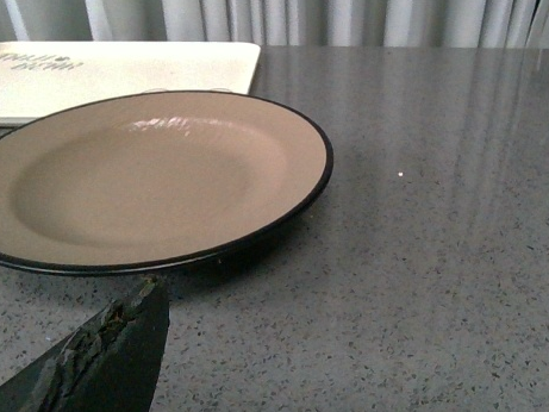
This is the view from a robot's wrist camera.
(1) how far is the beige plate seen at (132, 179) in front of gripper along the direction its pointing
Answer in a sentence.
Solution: The forward distance from the fingertips along the gripper's axis to the beige plate seen at (132, 179) is 8.1 inches.
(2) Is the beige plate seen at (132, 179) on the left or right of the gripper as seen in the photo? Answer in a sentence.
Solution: The beige plate seen at (132, 179) lies to the gripper's left.
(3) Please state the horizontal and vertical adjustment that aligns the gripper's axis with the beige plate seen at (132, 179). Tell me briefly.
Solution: The gripper should go 5.2 inches left and 3.5 inches down.
